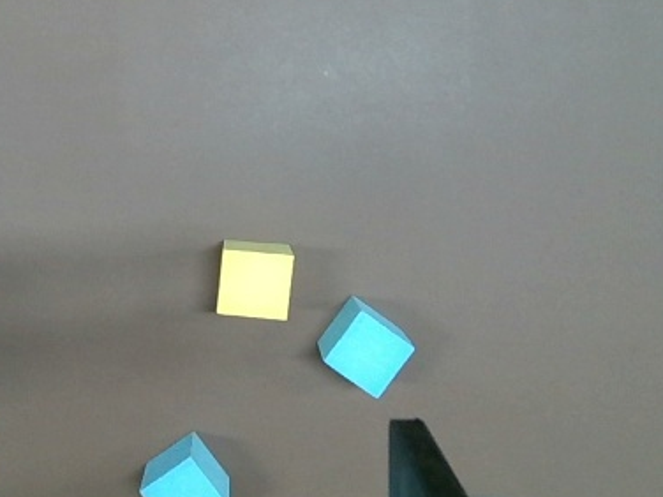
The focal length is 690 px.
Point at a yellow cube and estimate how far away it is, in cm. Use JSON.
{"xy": [256, 270], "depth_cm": 60.3}
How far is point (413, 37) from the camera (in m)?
0.645
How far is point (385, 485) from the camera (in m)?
0.678
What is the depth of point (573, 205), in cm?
65.5
